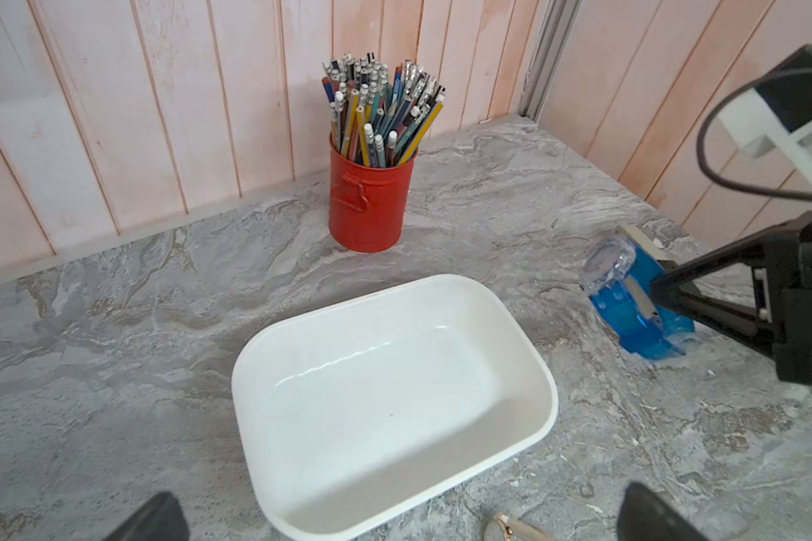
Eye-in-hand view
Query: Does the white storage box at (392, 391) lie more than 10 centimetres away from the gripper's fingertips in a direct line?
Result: Yes
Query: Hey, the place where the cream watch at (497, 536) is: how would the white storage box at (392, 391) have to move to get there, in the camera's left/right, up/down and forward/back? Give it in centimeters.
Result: Right by 7.9 centimetres; down by 7.8 centimetres; back by 7.6 centimetres
